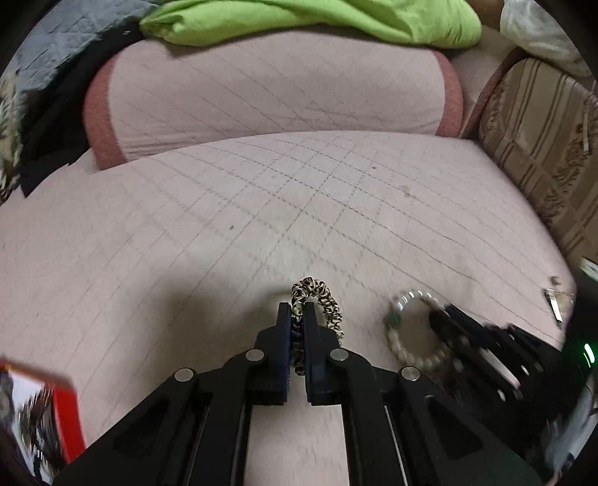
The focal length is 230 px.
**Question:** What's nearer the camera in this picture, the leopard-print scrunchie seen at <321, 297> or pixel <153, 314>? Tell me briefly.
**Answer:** The leopard-print scrunchie seen at <321, 297> is the nearer one.

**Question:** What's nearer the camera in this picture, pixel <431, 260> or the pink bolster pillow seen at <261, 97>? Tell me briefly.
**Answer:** Pixel <431, 260> is the nearer one.

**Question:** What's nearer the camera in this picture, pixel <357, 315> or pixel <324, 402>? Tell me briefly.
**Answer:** Pixel <324, 402> is the nearer one.

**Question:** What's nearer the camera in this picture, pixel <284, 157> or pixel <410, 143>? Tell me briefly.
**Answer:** Pixel <284, 157> is the nearer one.

